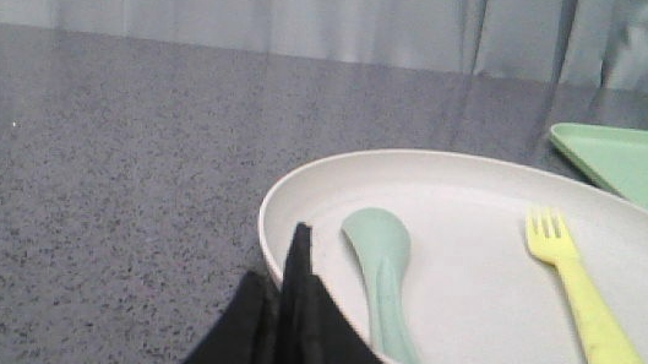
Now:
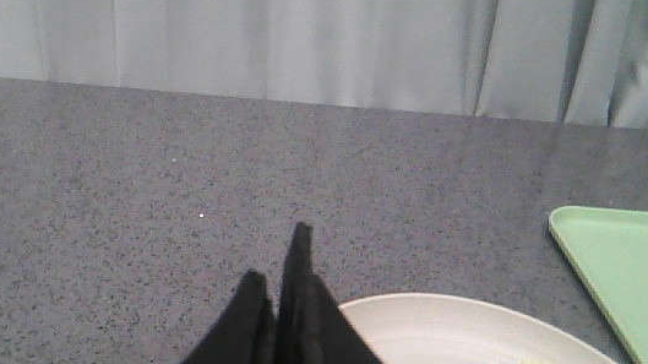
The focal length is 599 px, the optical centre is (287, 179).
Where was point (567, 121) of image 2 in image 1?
[562, 81]
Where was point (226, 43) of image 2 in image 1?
[231, 0]
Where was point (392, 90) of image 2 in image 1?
[392, 49]
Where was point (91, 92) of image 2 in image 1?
[98, 45]
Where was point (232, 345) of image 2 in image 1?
on the gripper
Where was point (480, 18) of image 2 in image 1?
out of view
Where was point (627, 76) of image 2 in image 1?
[619, 37]
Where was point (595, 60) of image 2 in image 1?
[588, 20]
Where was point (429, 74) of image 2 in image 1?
[428, 32]
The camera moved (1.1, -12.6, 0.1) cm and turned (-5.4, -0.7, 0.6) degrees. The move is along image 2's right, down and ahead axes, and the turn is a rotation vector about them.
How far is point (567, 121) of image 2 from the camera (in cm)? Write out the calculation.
Same point in image 1: (562, 81)
Lens distortion: small
With the camera's turn undone = (562, 81) rotated by (5.4, 0.7, -0.6) degrees = (575, 18)
Disparity in y = 18 - 121 = -103 px
Pixels from centre = 18 - 179 = -161 px
Depth = (focal length · move down - pixels from centre · move ahead) / disparity = (599 · (-12.6) - (-161) · 0.1) / (-103) = (-7547.4 - (-16.1)) / (-103) = -7531.3 / (-103) = 73.1 cm
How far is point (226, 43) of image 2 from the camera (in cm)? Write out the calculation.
Same point in image 1: (231, 0)
Lens distortion: small
With the camera's turn undone = (231, 0) rotated by (5.4, 0.7, -0.6) degrees = (234, -63)
Disparity in y = -63 - 43 = -106 px
Pixels from centre = -63 - 179 = -242 px
Depth = (focal length · move down - pixels from centre · move ahead) / disparity = (599 · (-12.6) - (-242) · 0.1) / (-106) = (-7547.4 - (-24.2)) / (-106) = -7523.2 / (-106) = 71.0 cm
